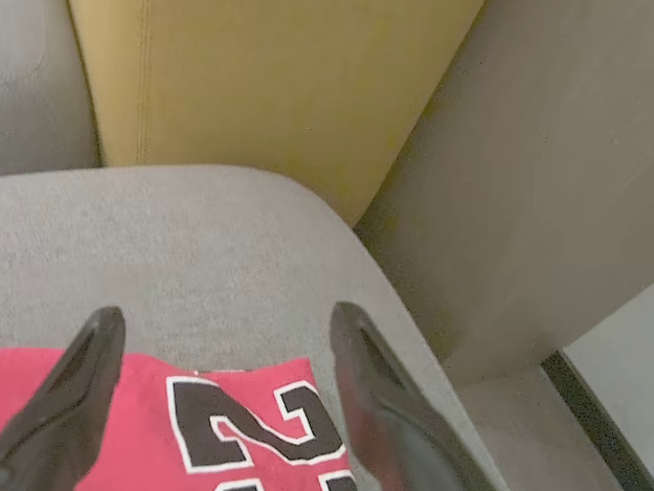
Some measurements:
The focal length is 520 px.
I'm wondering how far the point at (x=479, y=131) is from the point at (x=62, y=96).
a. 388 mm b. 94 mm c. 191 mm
a
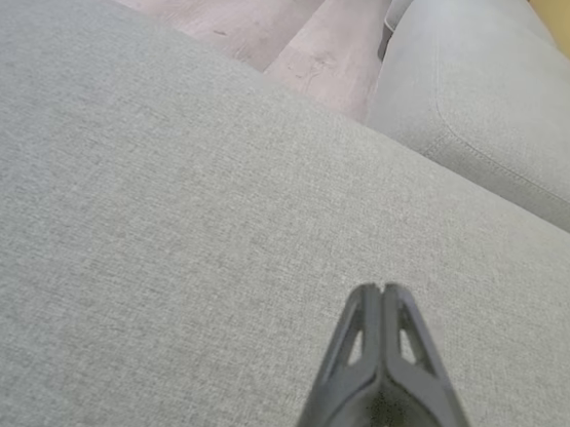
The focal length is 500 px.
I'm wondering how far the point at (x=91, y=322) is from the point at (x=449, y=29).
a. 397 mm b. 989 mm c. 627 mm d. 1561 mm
b
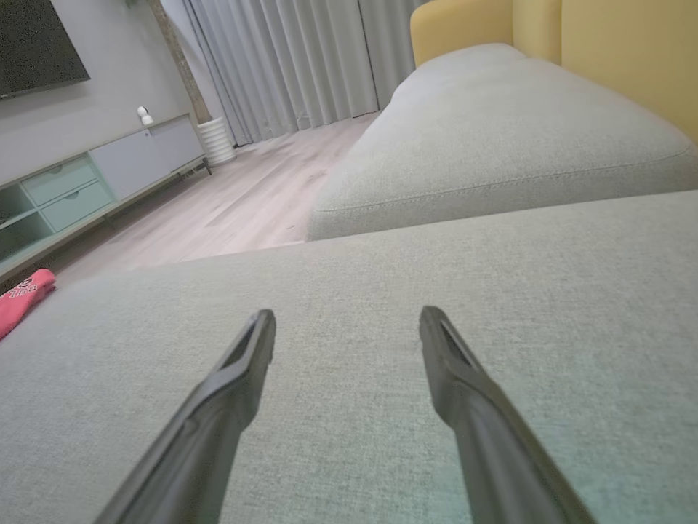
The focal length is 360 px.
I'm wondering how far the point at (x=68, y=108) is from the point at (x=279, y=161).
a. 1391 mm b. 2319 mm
a
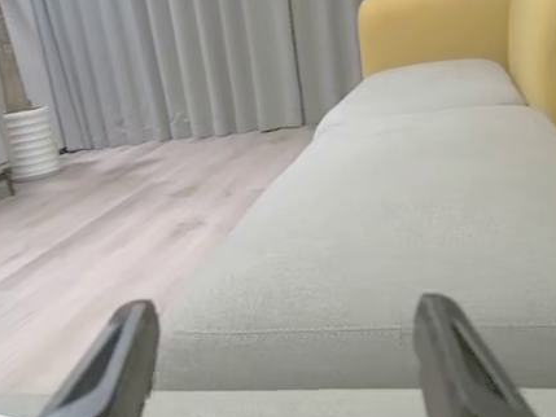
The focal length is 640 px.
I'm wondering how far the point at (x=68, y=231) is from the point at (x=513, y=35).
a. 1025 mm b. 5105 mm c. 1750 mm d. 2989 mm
c
